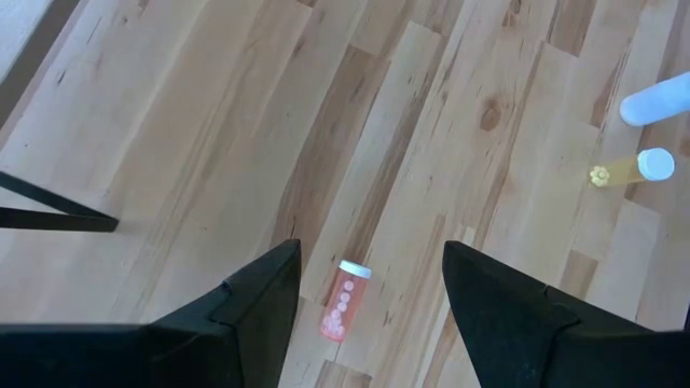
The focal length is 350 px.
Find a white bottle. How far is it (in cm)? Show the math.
Location: (658, 102)
Edges: (652, 86), (664, 117)
Span in pixels = sqrt((664 - 652)**2 + (117 - 86)**2) = 33 px
True span ~ 3.1 cm
Depth = focal length * true span / span in pixels = 350 * 3.1 / 33 = 32.9 cm
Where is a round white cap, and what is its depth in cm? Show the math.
Location: (654, 162)
Edges: (656, 148), (656, 180)
Span in pixels = 180 - 148 = 32 px
True span ~ 2.7 cm
Depth = focal length * true span / span in pixels = 350 * 2.7 / 32 = 29.5 cm
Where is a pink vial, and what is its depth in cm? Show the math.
Location: (353, 275)
Edges: (330, 338), (357, 265)
Span in pixels = sqrt((357 - 330)**2 + (338 - 265)**2) = 78 px
True span ~ 6.6 cm
Depth = focal length * true span / span in pixels = 350 * 6.6 / 78 = 29.6 cm
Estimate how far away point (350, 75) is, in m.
0.328
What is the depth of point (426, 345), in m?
0.307
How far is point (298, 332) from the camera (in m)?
0.296
